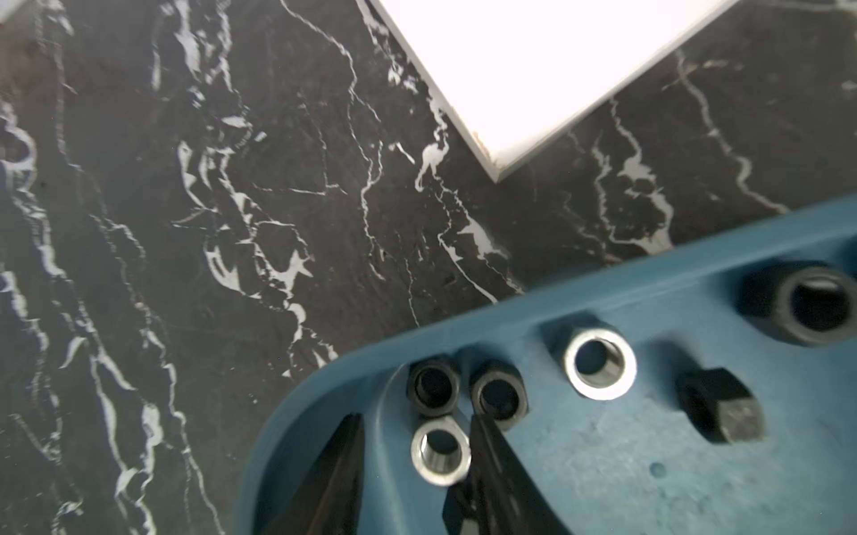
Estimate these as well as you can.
[request] Is the black nut seen at column 721, row 407 on the gripper's right or left side? Tell me briefly.
[reply] Right, that's it.
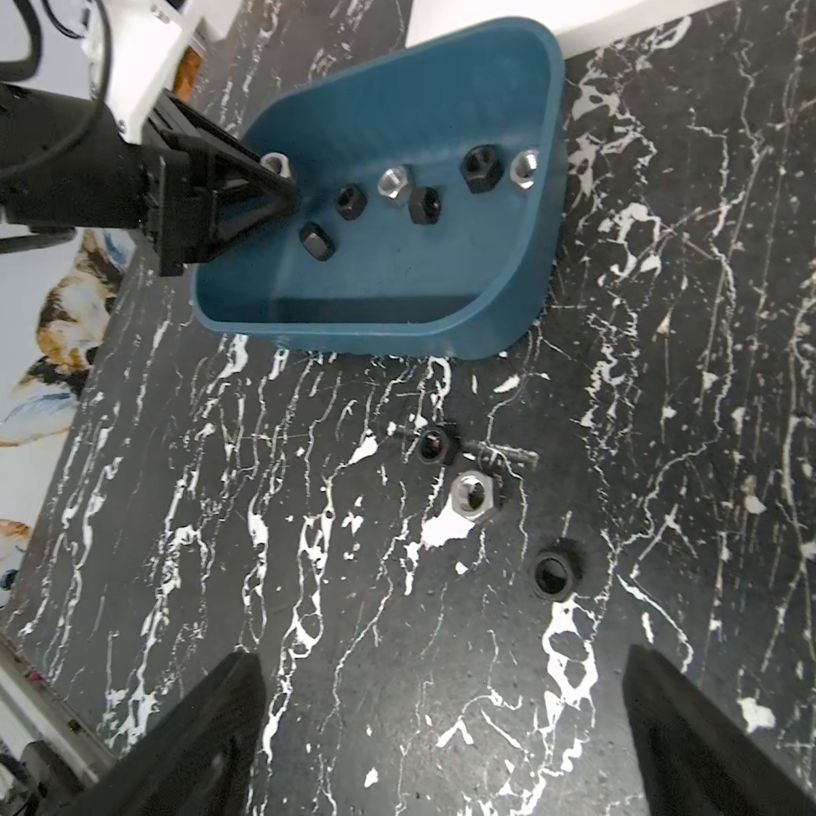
[request] Is the black nut seen at column 479, row 165 on the gripper's right or left side? Tell me briefly.
[reply] Right, that's it.
